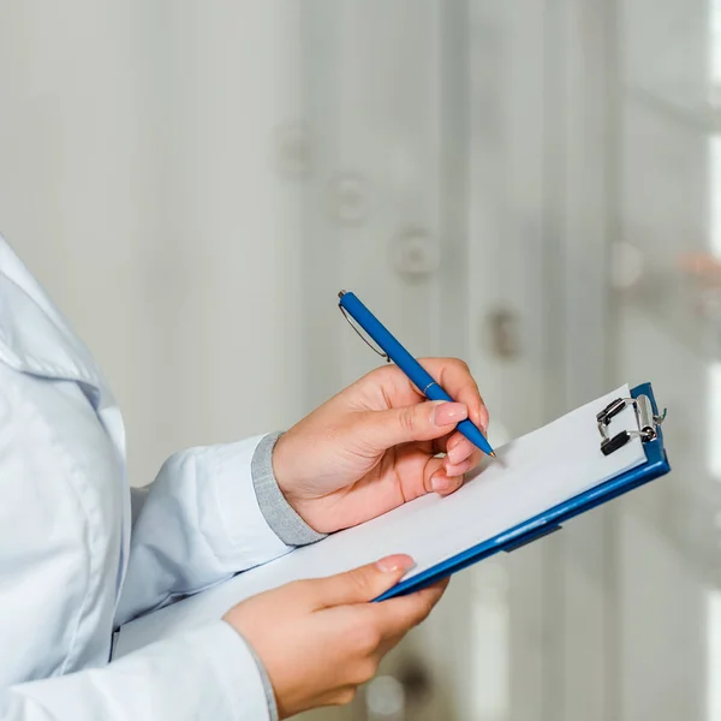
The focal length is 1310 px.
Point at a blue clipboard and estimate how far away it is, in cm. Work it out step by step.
Location: (549, 516)
Edges: (376, 600), (662, 446)
Size in pixels = √((662 − 376)² + (600 − 446)²) = 325 px
Physical size ≈ 16.9 cm
Distance = focal length × physical size ÷ size in pixels = 1310 × 16.9 ÷ 325 = 68.1 cm
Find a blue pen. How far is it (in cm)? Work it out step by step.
Location: (407, 363)
Edges: (340, 292), (495, 457)
Size in pixels = √((495 − 340)² + (457 − 292)²) = 226 px
Physical size ≈ 14.8 cm
Distance = focal length × physical size ÷ size in pixels = 1310 × 14.8 ÷ 226 = 85.8 cm
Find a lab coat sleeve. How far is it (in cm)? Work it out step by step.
Location: (204, 525)
Edges: (115, 617), (274, 436)
Size in pixels = √((274 − 115)² + (617 − 436)²) = 241 px
Physical size ≈ 16.1 cm
Distance = focal length × physical size ÷ size in pixels = 1310 × 16.1 ÷ 241 = 87.5 cm
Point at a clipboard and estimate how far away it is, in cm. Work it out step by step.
Location: (458, 518)
Edges: (112, 653), (660, 431)
Size in pixels = √((660 − 112)² + (653 − 431)²) = 591 px
Physical size ≈ 34.1 cm
Distance = focal length × physical size ÷ size in pixels = 1310 × 34.1 ÷ 591 = 75.6 cm
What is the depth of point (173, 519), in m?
0.89
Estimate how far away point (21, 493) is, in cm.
70.9
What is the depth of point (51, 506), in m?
0.72
